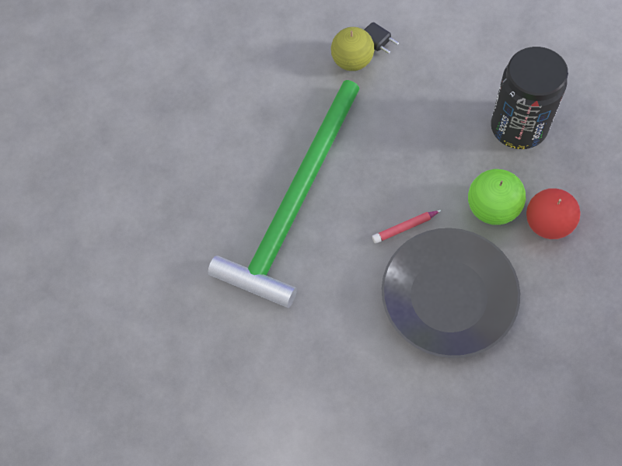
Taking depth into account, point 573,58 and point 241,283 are 0.550 m apart.
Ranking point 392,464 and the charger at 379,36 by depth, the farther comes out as the charger at 379,36.
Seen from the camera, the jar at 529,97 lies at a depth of 0.842 m.
